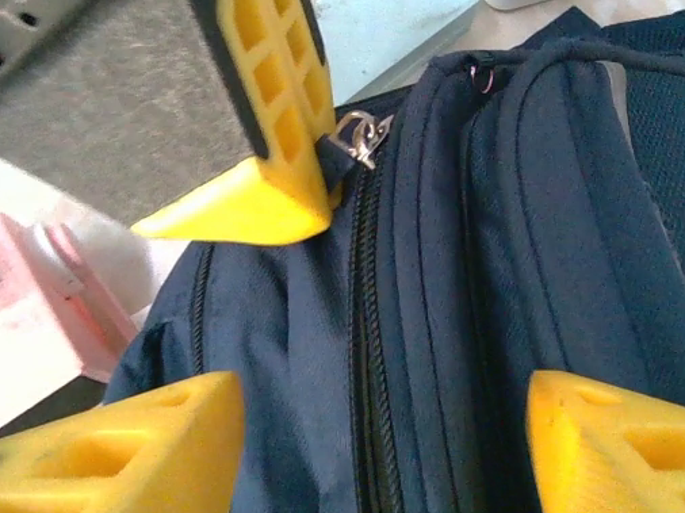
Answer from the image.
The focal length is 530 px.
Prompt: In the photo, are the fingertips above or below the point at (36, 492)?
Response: above

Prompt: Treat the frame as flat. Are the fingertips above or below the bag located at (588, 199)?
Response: below

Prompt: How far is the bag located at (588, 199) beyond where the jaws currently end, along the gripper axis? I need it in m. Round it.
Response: about 0.04 m

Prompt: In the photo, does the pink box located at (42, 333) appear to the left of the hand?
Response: yes

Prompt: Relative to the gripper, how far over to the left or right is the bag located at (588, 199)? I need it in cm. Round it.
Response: right by 5 cm

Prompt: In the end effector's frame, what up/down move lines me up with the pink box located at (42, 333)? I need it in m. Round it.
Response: down by 0.05 m

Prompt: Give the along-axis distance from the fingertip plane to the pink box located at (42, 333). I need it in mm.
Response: about 80 mm

